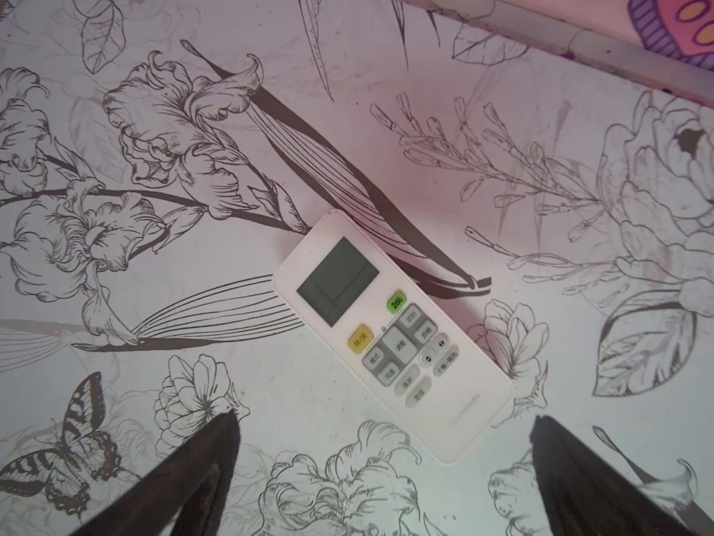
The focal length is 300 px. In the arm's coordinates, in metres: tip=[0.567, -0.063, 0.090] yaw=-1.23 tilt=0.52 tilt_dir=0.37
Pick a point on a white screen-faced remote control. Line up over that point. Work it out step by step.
White screen-faced remote control: at (424, 369)
Going straight down, the gripper lands at: (381, 374)
Offset right in the picture: about 0.022 m
Offset up in the picture: about 0.002 m
Picture right, in the arm's axes = (cos(yaw), sin(yaw)) = (cos(-1.23), sin(-1.23)) = (0.334, -0.942)
Picture up, in the arm's axes = (-sin(yaw), cos(yaw)) = (0.942, 0.334)
Move = offset right * picture right + offset up * picture up = 0.022 * (0.334, -0.942) + 0.002 * (0.942, 0.334) = (0.009, -0.020) m
New position = tip + move = (0.567, -0.063) + (0.009, -0.020) = (0.576, -0.083) m
Distance to move = sqrt(0.009^2 + (-0.020)^2) = 0.022 m
Lined up already (within 0.02 m)? 0.022 >= 0.02, so no
